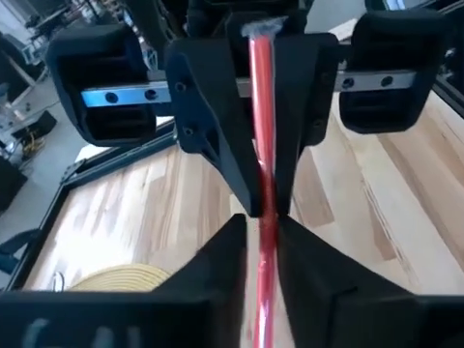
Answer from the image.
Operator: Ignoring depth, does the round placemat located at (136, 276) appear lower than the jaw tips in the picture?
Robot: yes
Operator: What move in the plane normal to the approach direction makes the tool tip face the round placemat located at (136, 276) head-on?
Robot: 15.5 cm left / 23.2 cm down
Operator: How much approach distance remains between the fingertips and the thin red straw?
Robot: 0.5 cm
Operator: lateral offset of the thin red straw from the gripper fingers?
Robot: 0.2 cm right
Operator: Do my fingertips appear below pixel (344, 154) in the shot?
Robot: yes
